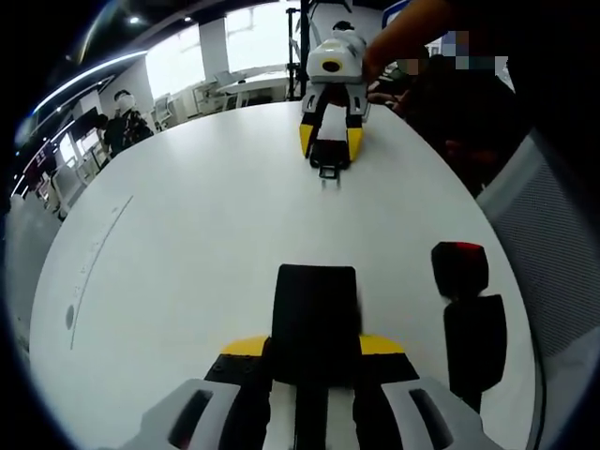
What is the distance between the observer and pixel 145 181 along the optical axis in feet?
0.927

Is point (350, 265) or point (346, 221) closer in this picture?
point (350, 265)

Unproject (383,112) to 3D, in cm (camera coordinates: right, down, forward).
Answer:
(20.8, -35.8, 44.4)

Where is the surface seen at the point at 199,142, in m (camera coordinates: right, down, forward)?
(-0.251, -0.223, 0.361)

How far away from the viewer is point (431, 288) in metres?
0.143

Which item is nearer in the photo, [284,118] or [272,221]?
[272,221]

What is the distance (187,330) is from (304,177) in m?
0.209

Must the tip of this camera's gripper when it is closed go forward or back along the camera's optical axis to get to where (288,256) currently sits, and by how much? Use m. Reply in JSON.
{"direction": "forward", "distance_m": 0.053}

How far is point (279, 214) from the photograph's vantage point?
0.200 m

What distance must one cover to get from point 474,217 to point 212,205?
1.091 ft

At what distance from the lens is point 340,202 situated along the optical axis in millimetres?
209

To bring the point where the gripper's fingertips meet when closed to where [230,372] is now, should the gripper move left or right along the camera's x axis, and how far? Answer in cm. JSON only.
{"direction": "left", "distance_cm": 3.6}

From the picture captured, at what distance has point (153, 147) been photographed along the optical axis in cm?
41.8

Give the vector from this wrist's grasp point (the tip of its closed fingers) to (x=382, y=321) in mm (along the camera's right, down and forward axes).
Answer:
(50, 1, 15)

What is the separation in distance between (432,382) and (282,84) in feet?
6.286

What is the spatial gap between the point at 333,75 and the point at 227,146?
0.739 feet

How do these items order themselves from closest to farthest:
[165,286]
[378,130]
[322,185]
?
[165,286]
[322,185]
[378,130]

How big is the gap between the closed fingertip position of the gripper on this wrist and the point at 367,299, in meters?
0.051

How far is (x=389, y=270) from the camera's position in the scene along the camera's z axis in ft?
0.512

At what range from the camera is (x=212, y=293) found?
0.484 ft

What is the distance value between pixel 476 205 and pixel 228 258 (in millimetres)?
320

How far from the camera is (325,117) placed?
39.3 centimetres

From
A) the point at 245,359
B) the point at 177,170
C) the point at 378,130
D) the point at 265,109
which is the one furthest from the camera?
the point at 265,109

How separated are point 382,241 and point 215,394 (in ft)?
0.557

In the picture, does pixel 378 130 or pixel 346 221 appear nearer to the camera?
pixel 346 221

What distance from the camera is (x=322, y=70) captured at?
0.665 ft

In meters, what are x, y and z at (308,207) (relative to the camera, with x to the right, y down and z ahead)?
(-0.001, -0.034, 0.204)
